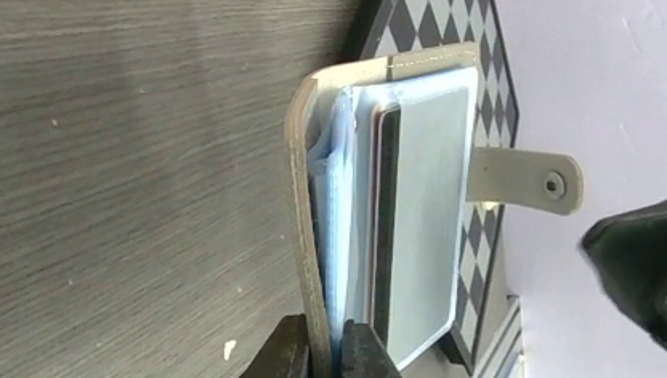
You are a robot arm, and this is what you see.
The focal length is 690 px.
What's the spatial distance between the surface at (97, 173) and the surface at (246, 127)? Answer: 9.7 centimeters.
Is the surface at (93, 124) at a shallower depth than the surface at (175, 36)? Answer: Yes.
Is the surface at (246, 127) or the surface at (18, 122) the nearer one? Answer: The surface at (18, 122).
